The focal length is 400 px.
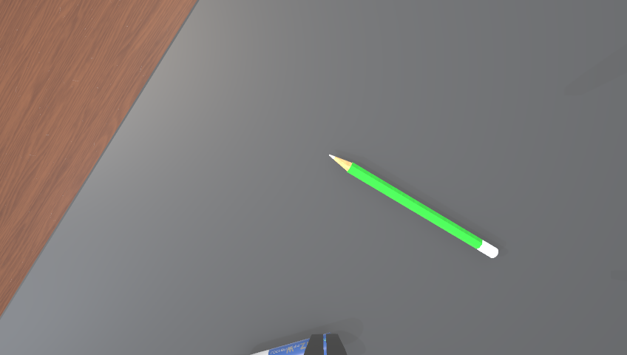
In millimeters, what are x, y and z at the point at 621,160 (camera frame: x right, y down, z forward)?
(193, -10, 254)

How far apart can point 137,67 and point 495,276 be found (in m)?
1.054

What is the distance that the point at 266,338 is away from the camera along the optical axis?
29.0 centimetres

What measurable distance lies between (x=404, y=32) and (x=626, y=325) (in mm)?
246

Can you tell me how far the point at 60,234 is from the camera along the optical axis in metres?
0.283

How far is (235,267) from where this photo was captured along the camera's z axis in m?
0.281

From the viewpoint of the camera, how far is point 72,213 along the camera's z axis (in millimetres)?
280

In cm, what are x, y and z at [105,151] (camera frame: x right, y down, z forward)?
(-13.9, -1.7, 27.0)

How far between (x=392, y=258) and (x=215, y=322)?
0.441 feet

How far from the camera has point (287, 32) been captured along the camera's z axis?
25.0 cm

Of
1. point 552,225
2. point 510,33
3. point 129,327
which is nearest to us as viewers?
point 510,33

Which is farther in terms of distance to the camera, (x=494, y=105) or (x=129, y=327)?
(x=129, y=327)

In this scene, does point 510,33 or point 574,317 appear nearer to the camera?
point 510,33

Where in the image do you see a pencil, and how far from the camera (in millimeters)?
(417, 207), 259 millimeters

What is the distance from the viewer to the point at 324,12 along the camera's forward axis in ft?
0.809

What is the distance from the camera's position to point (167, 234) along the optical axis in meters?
0.279

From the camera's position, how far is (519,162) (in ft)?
0.844

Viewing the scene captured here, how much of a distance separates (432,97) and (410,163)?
4.3 cm
